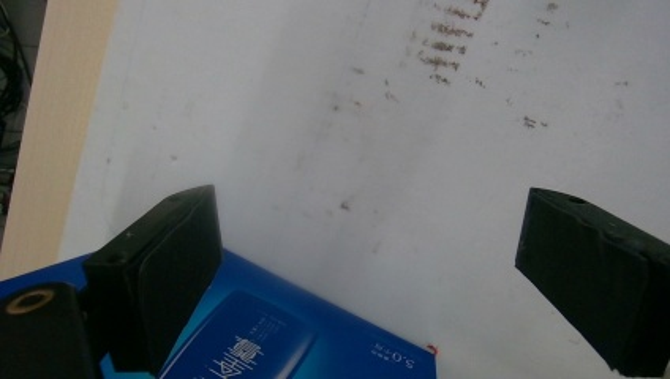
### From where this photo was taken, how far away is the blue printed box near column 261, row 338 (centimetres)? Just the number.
21.1

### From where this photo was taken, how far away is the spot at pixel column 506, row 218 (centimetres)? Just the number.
24.7

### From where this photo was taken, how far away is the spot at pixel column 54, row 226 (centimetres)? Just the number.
35.4

